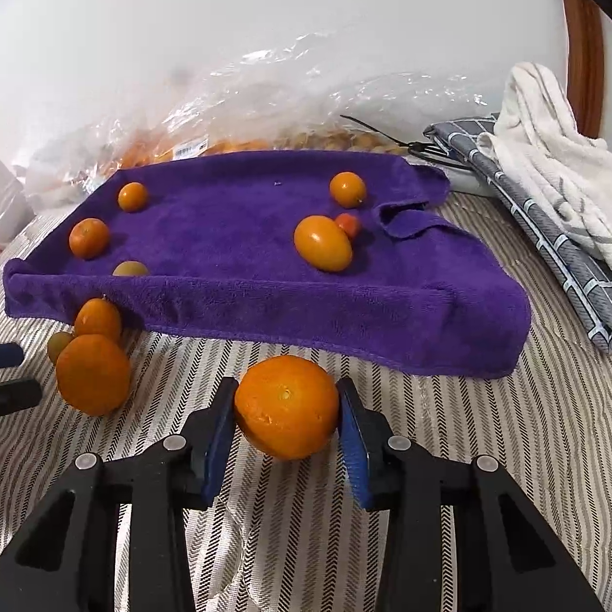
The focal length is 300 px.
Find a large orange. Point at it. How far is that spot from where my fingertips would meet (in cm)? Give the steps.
Where the fingertips would meet: at (289, 391), depth ~ 12.9 cm
Large orange: at (284, 396), depth ~ 9.7 cm
Forward = object depth - fingertip depth = 9.7 - 12.9 = -3.2 cm
Right of the fingertips ~ -0.2 cm
Down from the fingertips ~ -0.7 cm
Straight-line distance = sqrt(forward**2 + right**2 + down**2) = sqrt((-3.2)**2 + (-0.2)**2 + (-0.7)**2) = 3.3 cm
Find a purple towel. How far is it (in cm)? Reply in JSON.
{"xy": [423, 299], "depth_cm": 12.6}
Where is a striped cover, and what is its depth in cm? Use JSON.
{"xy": [301, 529], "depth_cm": 9.6}
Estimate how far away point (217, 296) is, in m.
0.146
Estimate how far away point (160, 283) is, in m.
0.149
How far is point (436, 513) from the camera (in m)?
0.049
